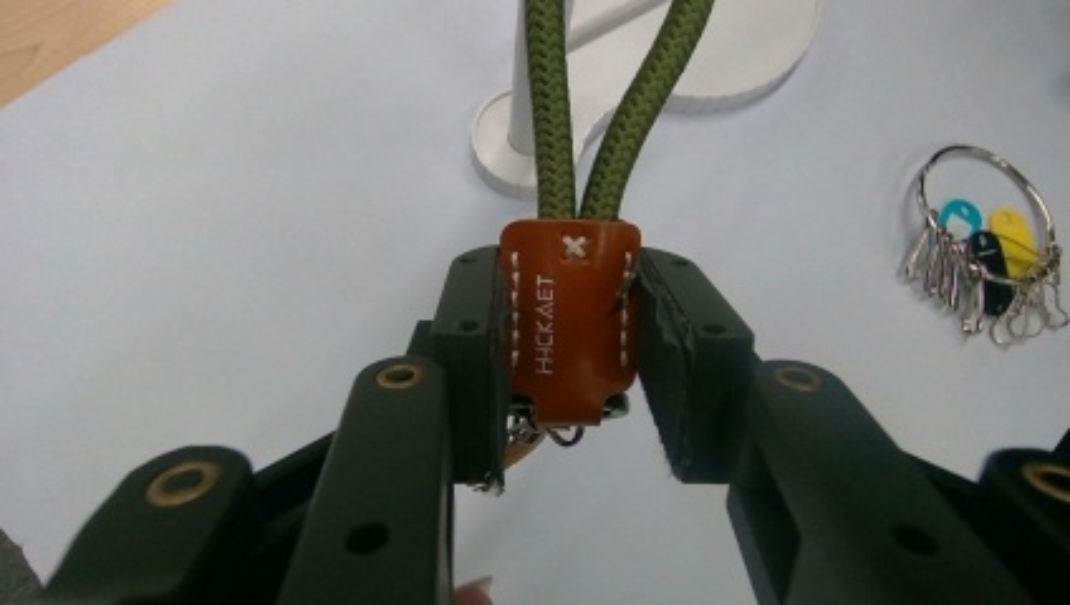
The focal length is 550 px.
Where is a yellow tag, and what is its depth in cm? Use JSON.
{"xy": [1008, 223], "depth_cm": 31.0}
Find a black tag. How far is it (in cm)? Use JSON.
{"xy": [985, 250], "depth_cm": 29.6}
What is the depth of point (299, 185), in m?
0.278
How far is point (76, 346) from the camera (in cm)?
25.1
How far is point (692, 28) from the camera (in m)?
0.096
